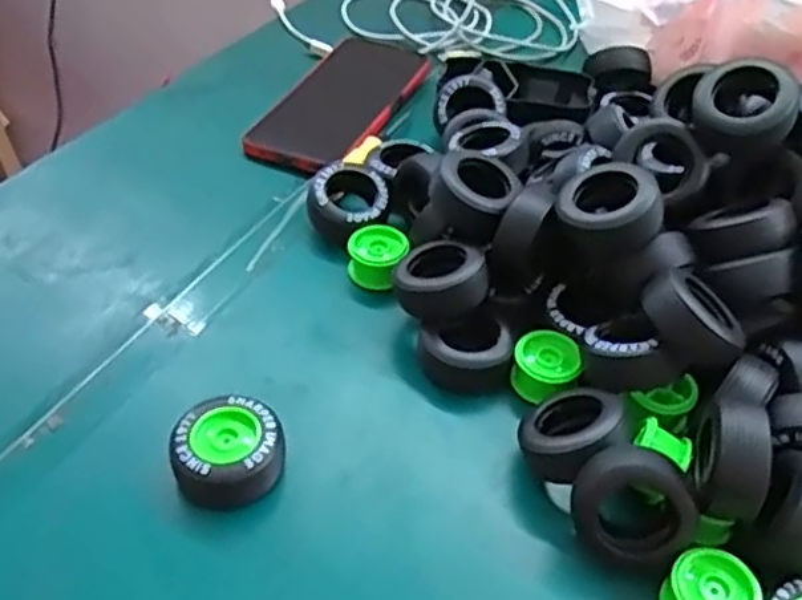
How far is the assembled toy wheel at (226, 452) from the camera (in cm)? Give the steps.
Edge pixels: (168, 452), (285, 452)
Physical size across the view ≈ 5.3 cm
Size in the image = 285 - 168 = 117 px
Focal length ≈ 820 px
Distance = focal length × physical size / size in the image = 820 × 5.3 / 117 = 37.1 cm
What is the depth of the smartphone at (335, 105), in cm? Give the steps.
Edge pixels: (278, 166), (402, 46)
Physical size across the view ≈ 12.5 cm
Size in the image = √((402 - 278)² + (166 - 46)²) = 173 px
Distance = focal length × physical size / size in the image = 820 × 12.5 / 173 = 59.2 cm
